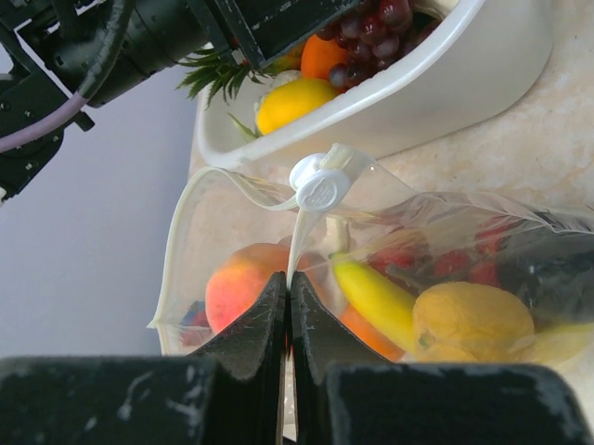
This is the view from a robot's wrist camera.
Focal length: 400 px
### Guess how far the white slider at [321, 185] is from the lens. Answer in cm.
12.0 cm.

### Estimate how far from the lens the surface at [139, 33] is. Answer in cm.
The depth is 26.2 cm.

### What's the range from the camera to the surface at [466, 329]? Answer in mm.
Close to 201 mm.

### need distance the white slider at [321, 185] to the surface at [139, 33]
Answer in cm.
My estimate is 21.1 cm.

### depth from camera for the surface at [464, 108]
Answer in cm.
Somewhere near 31.1 cm.

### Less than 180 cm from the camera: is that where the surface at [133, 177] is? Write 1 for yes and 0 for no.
1

